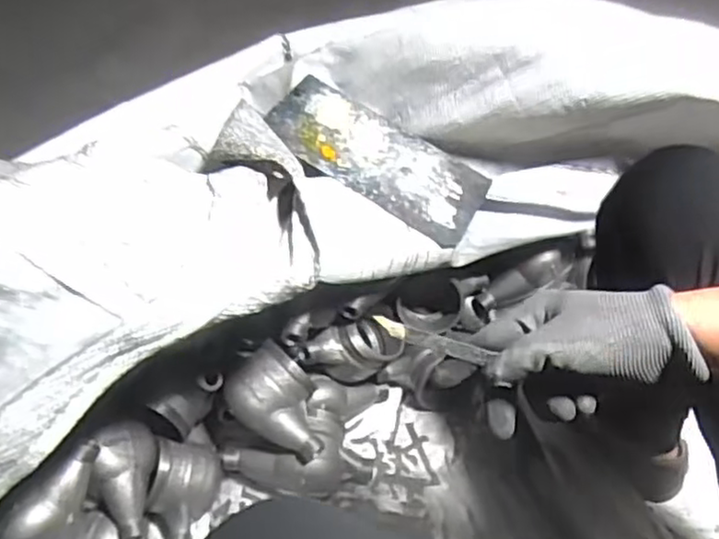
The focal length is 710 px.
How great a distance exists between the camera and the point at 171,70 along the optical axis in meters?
1.43

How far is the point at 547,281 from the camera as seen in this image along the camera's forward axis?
811 millimetres

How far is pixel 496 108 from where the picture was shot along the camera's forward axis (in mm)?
687

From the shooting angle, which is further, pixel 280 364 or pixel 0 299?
pixel 280 364

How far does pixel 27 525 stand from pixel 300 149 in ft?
1.40

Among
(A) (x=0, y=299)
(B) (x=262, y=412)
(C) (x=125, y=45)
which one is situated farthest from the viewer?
(C) (x=125, y=45)

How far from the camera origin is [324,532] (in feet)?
1.25

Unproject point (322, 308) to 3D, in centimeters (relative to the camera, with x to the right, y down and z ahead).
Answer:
(-3.8, 4.1, 74.5)

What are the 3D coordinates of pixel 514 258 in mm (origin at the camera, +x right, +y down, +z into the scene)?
(173, -12, 786)

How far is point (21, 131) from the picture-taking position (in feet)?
4.66

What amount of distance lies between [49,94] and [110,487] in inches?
36.67

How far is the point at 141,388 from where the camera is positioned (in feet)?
2.28

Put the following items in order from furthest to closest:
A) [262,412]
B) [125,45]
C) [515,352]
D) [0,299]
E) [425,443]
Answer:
[125,45], [425,443], [262,412], [0,299], [515,352]

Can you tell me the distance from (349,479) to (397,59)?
0.45 metres

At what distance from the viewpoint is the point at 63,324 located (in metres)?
0.49

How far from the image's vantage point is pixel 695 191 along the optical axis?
0.58m

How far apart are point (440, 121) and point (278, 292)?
291mm

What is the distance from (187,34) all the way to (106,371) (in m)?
1.01

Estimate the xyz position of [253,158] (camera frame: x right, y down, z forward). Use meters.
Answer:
(-0.093, -0.098, 0.627)

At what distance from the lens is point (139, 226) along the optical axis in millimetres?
498

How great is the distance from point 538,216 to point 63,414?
0.49 metres

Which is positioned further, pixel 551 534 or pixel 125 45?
pixel 125 45
